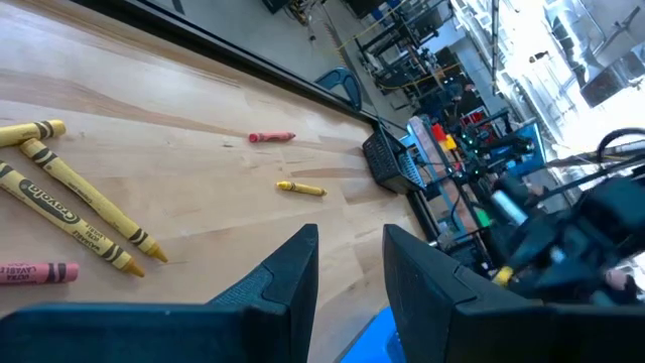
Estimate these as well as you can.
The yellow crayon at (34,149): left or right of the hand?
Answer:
Left.
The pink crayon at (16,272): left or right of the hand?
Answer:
Left.
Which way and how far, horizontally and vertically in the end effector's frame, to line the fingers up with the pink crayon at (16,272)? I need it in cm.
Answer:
It's 14.0 centimetres to the left and 2.6 centimetres down in the gripper's frame.
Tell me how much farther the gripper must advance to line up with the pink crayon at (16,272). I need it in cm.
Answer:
1.8 centimetres ahead.
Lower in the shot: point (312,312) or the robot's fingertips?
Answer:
Point (312,312) is lower in the shot.
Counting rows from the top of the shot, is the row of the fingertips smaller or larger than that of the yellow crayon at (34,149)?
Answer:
The row number is larger for the fingertips.
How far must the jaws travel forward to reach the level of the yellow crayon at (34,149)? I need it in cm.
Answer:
6.3 centimetres along the approach axis.
